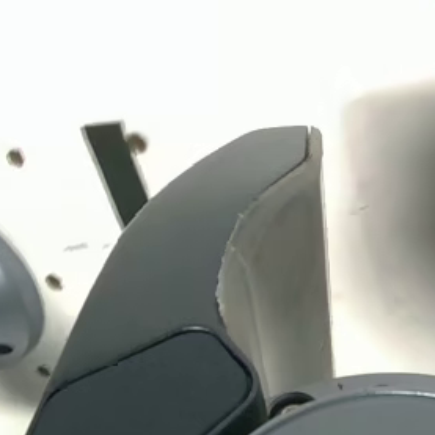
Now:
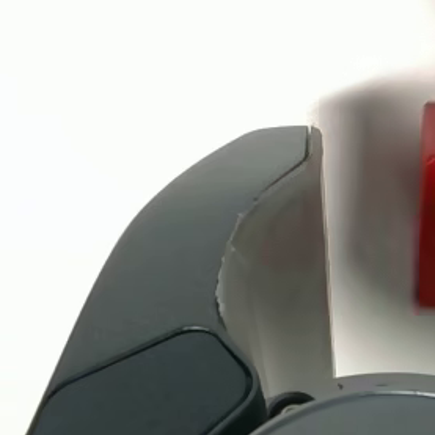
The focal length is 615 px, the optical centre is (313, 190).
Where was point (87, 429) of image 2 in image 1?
on the gripper
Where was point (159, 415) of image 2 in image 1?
on the gripper
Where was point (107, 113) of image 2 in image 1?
out of view
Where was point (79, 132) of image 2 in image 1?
out of view
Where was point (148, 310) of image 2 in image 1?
on the gripper
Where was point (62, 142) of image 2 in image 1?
out of view
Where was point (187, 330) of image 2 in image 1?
on the gripper
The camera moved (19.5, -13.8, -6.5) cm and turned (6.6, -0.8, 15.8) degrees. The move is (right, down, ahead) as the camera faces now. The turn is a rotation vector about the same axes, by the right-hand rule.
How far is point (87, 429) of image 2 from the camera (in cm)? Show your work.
Same point in image 1: it moves with the camera, so can't triangulate
Depth by eye ≈ 6.5 cm
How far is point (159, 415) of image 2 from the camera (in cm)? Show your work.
Same point in image 1: it moves with the camera, so can't triangulate
Depth by eye ≈ 6.6 cm
